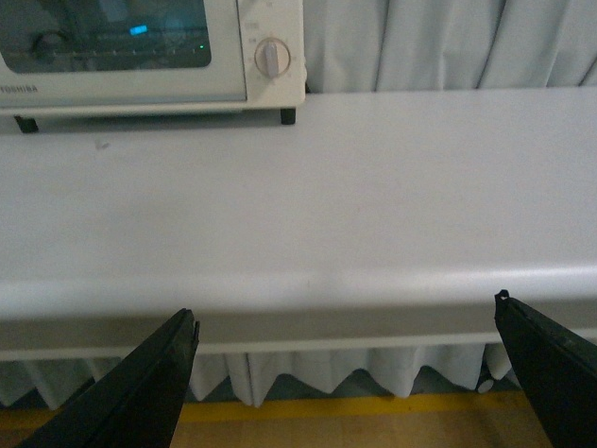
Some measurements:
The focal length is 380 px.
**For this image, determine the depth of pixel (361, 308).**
The camera is 0.231 m from pixel (361, 308).

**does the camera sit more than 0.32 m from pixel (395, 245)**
no

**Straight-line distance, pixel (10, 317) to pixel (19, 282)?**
Close to 0.022 m.

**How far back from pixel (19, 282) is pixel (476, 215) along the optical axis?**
Around 0.054 m deeper.

